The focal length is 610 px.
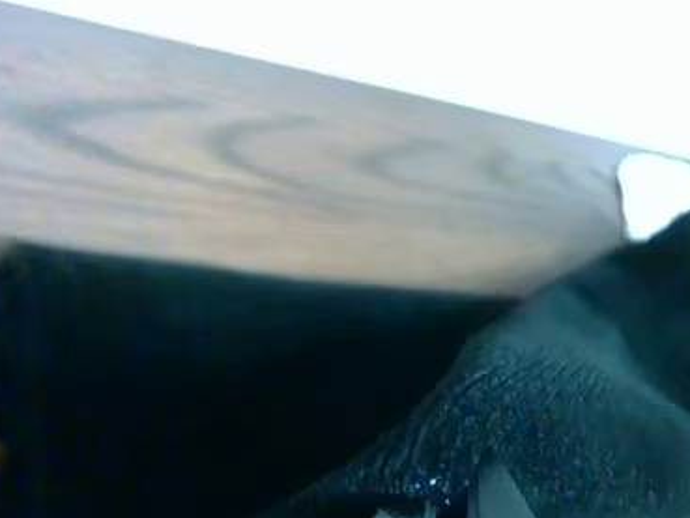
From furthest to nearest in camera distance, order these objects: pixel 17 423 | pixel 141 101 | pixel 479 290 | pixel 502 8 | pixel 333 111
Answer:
1. pixel 502 8
2. pixel 333 111
3. pixel 479 290
4. pixel 141 101
5. pixel 17 423

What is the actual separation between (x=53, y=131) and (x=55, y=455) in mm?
177

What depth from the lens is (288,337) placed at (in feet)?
1.009

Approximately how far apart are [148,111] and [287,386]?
0.629ft

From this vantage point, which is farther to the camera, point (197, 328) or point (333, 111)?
point (333, 111)

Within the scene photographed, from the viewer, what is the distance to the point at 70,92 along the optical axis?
1.182ft

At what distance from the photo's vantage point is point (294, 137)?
0.425 metres

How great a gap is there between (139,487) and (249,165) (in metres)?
0.208

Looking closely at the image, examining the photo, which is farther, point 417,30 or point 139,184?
point 417,30

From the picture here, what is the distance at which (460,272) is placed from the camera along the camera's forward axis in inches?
16.25

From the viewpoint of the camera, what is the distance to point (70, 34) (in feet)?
1.277

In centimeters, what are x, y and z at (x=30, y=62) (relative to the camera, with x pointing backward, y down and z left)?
(-36.1, -10.7, 16.9)

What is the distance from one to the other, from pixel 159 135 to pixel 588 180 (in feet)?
1.401

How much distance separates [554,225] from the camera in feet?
1.686

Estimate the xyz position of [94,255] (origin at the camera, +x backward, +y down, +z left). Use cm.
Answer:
(-29.9, -0.2, 11.3)

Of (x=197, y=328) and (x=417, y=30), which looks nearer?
(x=197, y=328)

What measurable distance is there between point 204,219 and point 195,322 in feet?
0.247

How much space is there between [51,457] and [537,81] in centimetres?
52.9

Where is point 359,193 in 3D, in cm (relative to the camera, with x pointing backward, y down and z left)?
(-41.8, -4.4, -1.2)

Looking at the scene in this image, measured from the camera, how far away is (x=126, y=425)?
24.8cm

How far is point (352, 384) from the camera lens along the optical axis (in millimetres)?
307

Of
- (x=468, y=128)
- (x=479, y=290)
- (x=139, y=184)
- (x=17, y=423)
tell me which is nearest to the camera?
(x=17, y=423)

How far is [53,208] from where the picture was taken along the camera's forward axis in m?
0.308
